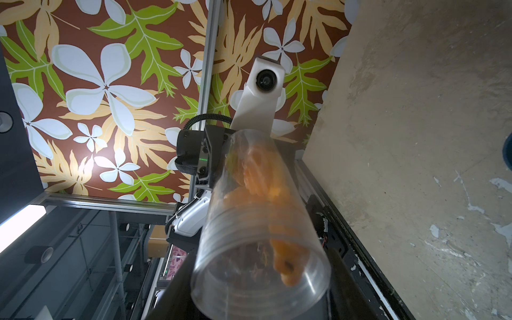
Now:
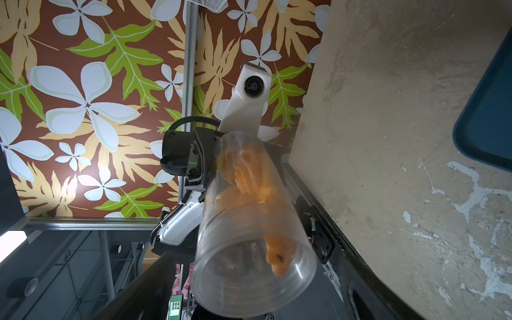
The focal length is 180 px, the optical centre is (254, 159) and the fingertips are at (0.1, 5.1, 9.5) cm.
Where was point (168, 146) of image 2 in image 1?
[182, 146]
